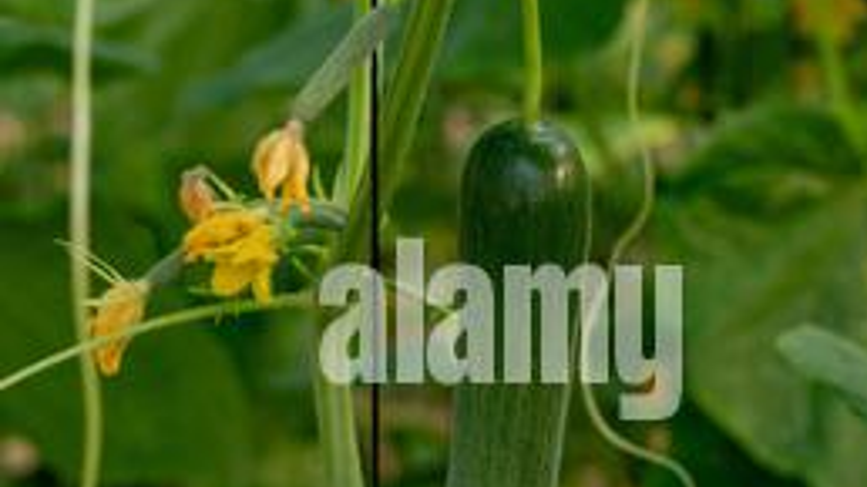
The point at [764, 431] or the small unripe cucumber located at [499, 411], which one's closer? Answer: The small unripe cucumber located at [499, 411].
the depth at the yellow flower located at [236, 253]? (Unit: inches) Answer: Around 39.8in.
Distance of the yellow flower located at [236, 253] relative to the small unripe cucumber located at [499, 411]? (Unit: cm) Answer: Around 11.0cm.
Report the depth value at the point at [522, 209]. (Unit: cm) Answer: Around 106.4cm.
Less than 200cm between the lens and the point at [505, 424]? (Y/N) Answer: Y.
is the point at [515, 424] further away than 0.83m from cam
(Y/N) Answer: Y.
